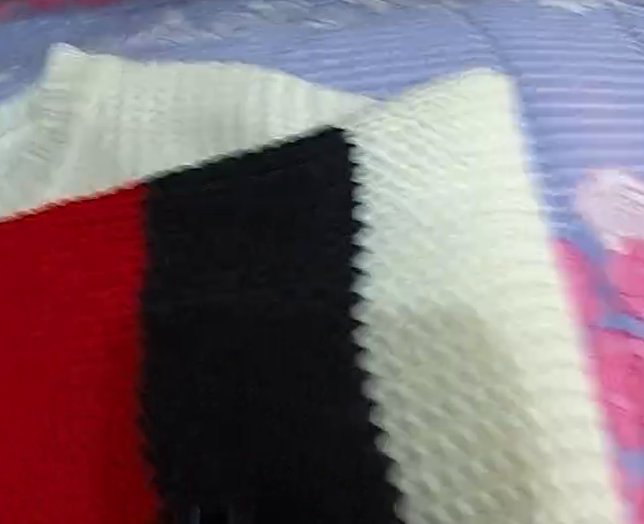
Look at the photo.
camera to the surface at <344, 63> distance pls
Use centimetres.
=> ~25.9cm.
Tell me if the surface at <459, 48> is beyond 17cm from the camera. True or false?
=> True.
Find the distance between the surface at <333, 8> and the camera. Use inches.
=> ~11.9in.
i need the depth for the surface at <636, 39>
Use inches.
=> ~10.5in.
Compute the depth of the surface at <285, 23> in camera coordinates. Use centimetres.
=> ~29.4cm.
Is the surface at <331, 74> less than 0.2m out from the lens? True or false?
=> False.
